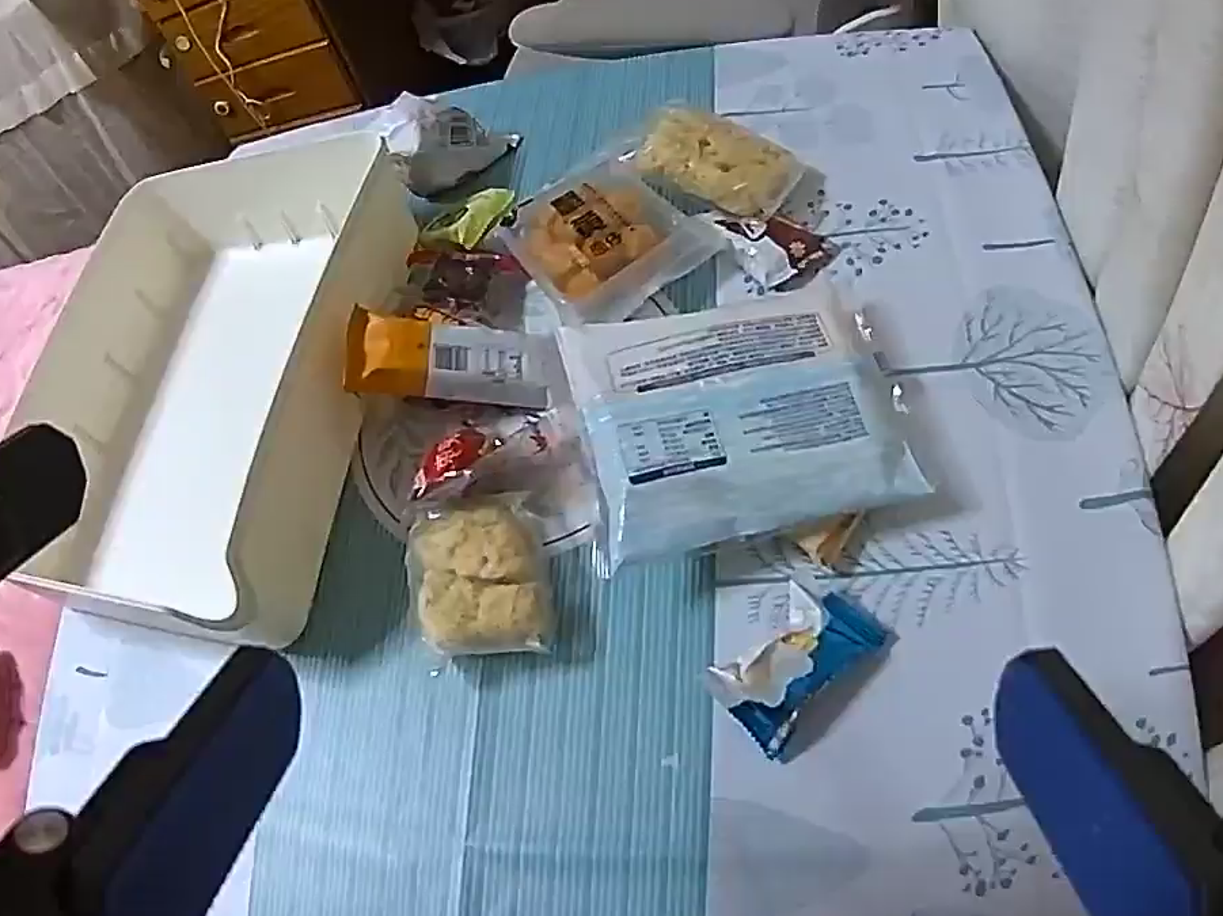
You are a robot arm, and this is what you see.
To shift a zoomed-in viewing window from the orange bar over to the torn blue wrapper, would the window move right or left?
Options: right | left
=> right
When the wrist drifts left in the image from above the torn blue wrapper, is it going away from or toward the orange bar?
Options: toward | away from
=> toward
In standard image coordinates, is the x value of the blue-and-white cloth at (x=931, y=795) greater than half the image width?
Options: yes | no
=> yes
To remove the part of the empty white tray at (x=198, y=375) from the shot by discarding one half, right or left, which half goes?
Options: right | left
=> left
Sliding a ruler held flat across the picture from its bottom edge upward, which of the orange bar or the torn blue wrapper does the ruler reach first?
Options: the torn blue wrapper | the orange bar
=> the torn blue wrapper
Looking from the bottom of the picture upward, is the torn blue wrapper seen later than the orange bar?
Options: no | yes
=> no
